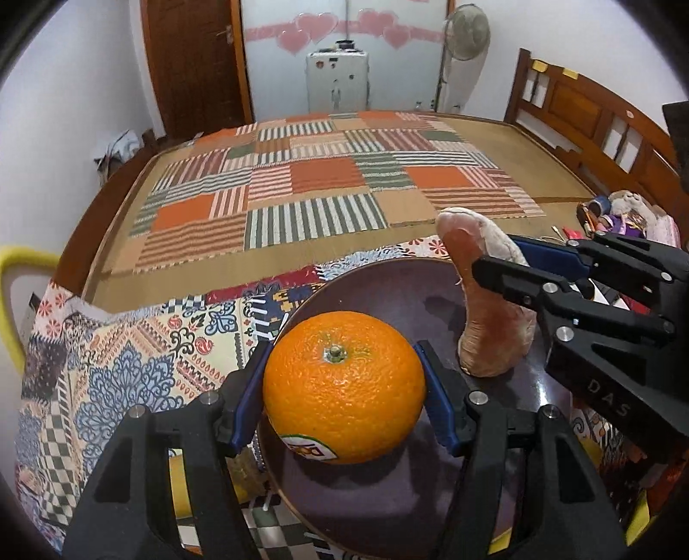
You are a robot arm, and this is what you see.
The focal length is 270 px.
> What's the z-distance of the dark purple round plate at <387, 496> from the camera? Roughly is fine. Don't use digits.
Ten centimetres
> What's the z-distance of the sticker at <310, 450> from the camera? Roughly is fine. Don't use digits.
Seven centimetres
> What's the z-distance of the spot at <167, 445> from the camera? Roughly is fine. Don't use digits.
Six centimetres
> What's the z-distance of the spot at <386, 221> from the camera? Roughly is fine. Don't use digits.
Fifty-three centimetres
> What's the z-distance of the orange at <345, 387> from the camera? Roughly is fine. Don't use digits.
Seven centimetres
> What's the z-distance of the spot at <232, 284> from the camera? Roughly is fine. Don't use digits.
Forty-three centimetres
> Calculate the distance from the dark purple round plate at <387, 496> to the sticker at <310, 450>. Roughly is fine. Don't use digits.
Seven centimetres
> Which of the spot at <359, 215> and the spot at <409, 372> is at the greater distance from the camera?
The spot at <359, 215>
